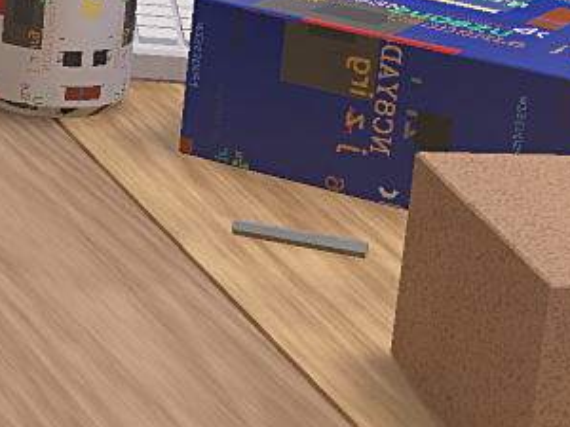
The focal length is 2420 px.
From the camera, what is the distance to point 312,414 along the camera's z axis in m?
0.687

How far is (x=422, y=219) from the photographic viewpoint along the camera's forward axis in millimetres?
705

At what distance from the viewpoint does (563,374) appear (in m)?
0.622

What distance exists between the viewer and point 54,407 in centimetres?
67.2
